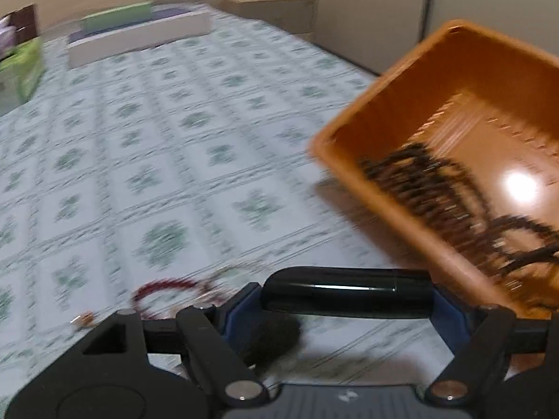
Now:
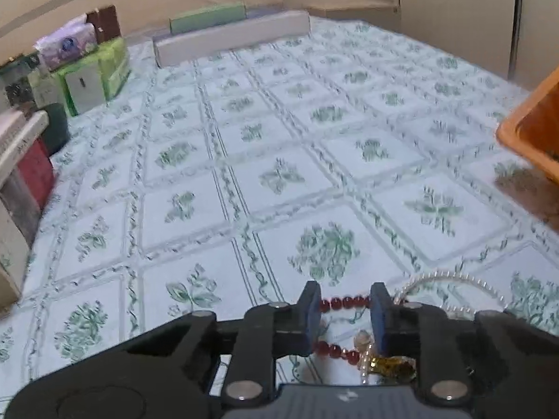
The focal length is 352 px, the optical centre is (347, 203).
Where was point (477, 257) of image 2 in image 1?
[279, 250]
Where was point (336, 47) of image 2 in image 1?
[227, 48]
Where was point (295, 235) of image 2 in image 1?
[144, 231]
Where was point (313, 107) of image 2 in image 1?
[187, 112]
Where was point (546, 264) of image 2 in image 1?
[344, 257]
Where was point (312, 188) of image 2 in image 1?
[165, 191]
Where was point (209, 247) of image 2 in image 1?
[84, 241]
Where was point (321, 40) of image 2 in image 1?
[216, 41]
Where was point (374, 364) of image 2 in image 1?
hidden
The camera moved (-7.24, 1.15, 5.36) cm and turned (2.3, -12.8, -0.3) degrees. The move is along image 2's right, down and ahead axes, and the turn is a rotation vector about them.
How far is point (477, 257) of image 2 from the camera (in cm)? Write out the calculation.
Match in image 1: (279, 250)
Lens distortion: too large to triangulate
Depth ≈ 20.4 cm
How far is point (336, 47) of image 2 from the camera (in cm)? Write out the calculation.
Match in image 1: (227, 48)
Lens distortion: too large to triangulate
Depth ≈ 62.5 cm
